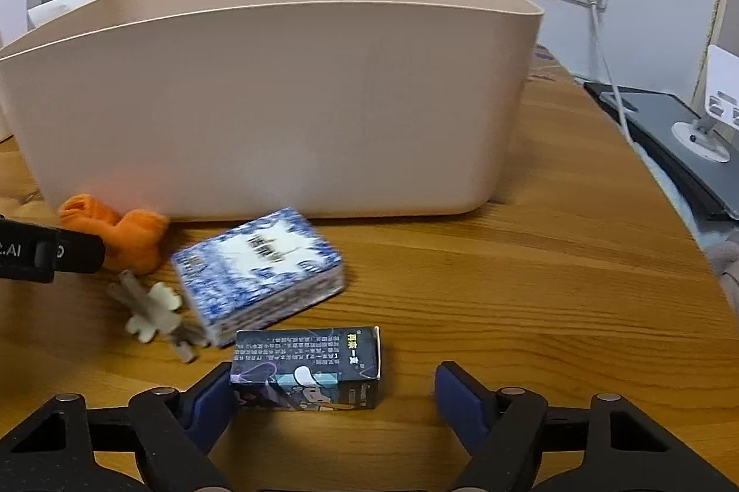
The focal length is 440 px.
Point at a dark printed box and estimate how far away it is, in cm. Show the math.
Position in the image: (316, 370)
Edge pixels: (230, 372), (380, 367)
Size in the image = sqrt((380 - 230)**2 + (372 - 367)**2) = 150 px
True size ~ 4.6 cm
Depth = focal length * true size / size in the image = 440 * 4.6 / 150 = 13.5 cm
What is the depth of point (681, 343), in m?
0.173
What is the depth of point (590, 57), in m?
0.565
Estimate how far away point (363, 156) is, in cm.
19.9
